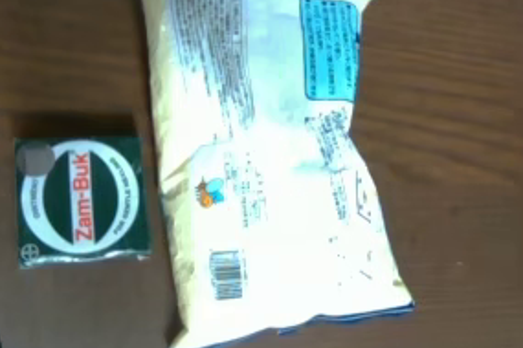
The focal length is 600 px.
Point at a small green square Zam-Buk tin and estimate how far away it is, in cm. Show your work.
Pixel: (81, 174)
Edges: (19, 203), (145, 198)
Span in pixels = √((145 - 19)² + (203 - 198)²) = 126 px
Real span ≈ 6.0 cm
Distance from the camera = focal length × real span / span in pixels = 600 × 6.0 / 126 = 28.6 cm
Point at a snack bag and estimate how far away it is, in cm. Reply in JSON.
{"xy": [281, 253], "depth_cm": 30.5}
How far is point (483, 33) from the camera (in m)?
0.429
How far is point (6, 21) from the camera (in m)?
0.319
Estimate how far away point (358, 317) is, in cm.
32.7
